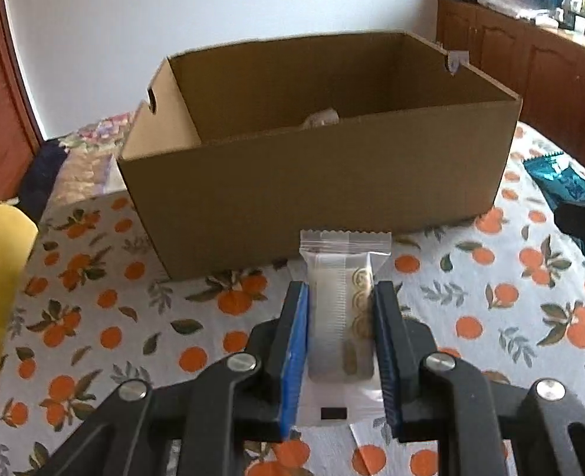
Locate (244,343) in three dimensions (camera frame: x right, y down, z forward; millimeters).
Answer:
(-36, 76, 253)

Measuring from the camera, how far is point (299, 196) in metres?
0.256

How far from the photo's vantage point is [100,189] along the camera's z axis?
2.671 feet

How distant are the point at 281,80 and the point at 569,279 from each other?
0.387 metres

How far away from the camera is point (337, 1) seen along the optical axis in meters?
1.708

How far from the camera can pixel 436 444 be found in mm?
183

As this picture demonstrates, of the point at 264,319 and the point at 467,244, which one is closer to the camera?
the point at 264,319

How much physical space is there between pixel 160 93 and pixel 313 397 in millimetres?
319

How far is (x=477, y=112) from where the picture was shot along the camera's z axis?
0.756 ft

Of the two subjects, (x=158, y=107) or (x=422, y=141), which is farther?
(x=158, y=107)

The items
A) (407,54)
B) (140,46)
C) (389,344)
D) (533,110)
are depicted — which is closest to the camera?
(389,344)

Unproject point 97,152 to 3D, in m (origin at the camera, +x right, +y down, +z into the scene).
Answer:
(-0.597, -0.238, 0.960)

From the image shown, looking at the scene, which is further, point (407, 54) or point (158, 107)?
point (407, 54)

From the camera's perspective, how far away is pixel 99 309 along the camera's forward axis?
0.280 metres

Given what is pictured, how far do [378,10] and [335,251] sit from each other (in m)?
2.171

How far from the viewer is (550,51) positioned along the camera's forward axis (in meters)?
1.119

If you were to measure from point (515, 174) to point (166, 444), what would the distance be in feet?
1.391

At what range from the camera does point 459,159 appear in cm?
26.0

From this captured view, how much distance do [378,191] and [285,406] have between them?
21.6 centimetres

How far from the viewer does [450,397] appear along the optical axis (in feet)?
0.219

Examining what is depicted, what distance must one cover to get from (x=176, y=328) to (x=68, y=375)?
10.4 centimetres

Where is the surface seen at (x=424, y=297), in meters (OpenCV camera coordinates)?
(0.099, 0.048, 0.263)

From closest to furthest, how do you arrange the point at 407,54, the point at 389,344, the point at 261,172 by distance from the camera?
the point at 389,344 → the point at 261,172 → the point at 407,54
